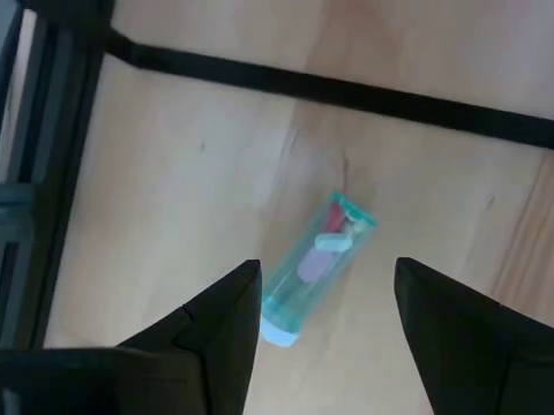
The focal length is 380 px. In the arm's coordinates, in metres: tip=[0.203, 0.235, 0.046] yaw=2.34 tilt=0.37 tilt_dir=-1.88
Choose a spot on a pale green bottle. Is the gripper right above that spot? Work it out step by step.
Pale green bottle: at (315, 268)
Where the gripper would land: (338, 253)
Gap right in the image ~ -0.010 m
Gap up in the image ~ -0.007 m
Image right, in the arm's axes = (cos(yaw), sin(yaw)) = (cos(2.34), sin(2.34)) = (-0.696, 0.718)
Image up, in the arm's axes = (-sin(yaw), cos(yaw)) = (-0.718, -0.696)
Move = gap right * image right + gap up * image up = -0.010 * (-0.696, 0.718) + (-0.007) * (-0.718, -0.696) = (0.012, -0.002) m
New position = tip + move = (0.203, 0.235) + (0.012, -0.002) = (0.215, 0.233) m
Distance to move = sqrt(0.012**2 + (-0.002)**2) = 0.012 m
Lined up (within 0.02 m)? 0.012 < 0.02, so yes
